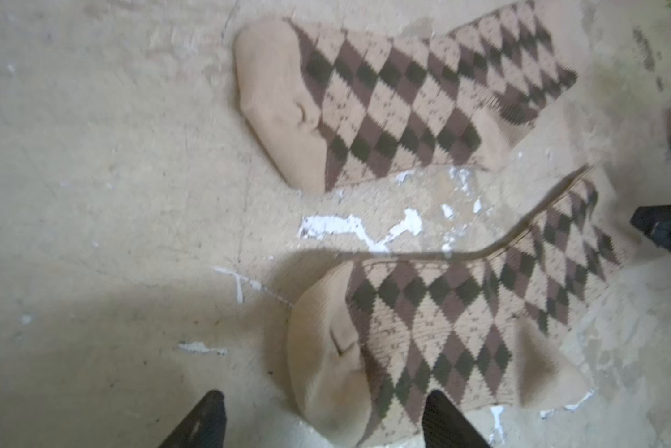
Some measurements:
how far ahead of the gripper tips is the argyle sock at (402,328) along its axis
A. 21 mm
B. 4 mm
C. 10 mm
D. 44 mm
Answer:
D
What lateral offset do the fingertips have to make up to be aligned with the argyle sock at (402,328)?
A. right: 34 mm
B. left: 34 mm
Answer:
A
